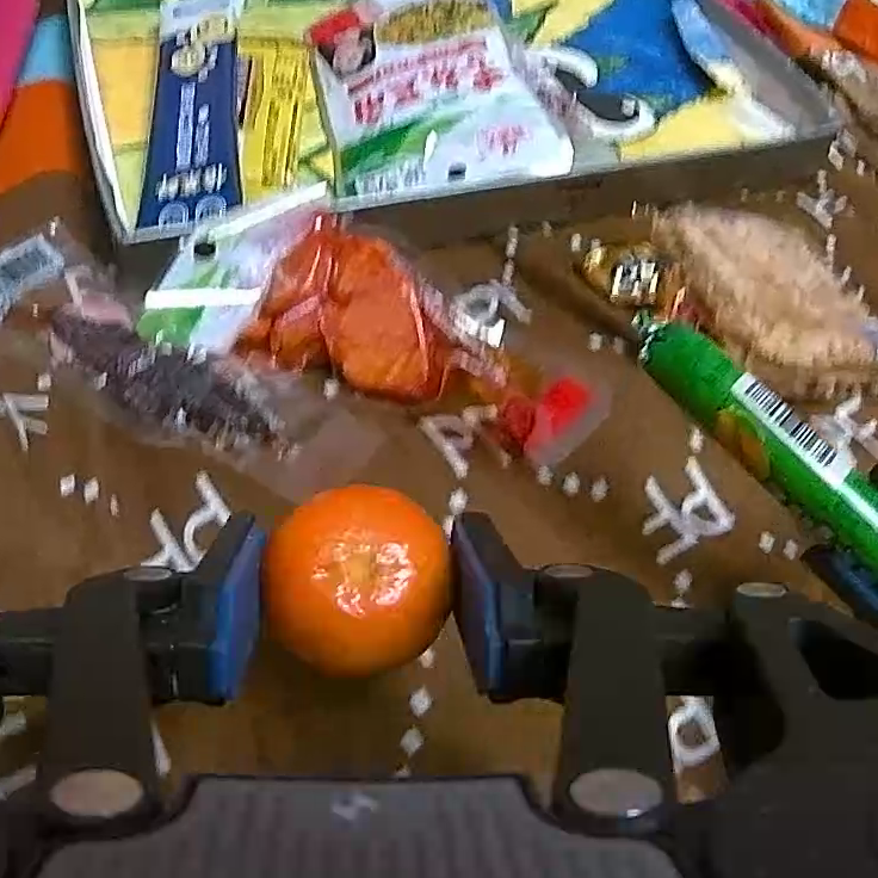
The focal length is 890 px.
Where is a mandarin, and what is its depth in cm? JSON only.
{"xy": [358, 595], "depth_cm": 13.1}
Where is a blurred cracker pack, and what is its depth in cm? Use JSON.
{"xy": [770, 301], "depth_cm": 28.6}
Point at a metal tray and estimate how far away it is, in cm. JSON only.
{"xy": [770, 164], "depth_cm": 37.7}
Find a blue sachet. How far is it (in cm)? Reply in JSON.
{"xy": [191, 128], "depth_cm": 35.0}
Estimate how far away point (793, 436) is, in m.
0.184
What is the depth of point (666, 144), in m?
0.406
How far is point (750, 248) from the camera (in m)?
0.315
